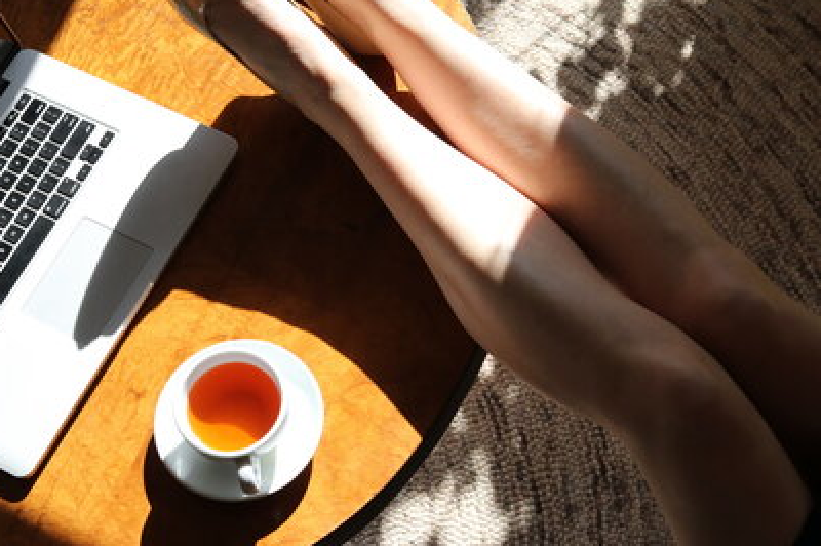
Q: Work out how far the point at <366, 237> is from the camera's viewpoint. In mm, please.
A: Approx. 1321 millimeters
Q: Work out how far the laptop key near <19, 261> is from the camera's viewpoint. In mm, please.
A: Approx. 1305 millimeters
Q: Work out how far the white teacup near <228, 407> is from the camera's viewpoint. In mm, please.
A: Approx. 1217 millimeters
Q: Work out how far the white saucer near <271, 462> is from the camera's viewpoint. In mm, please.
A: Approx. 1205 millimeters
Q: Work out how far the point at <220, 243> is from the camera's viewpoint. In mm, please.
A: Approx. 1324 millimeters
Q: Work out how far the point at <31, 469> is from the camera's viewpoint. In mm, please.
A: Approx. 1237 millimeters
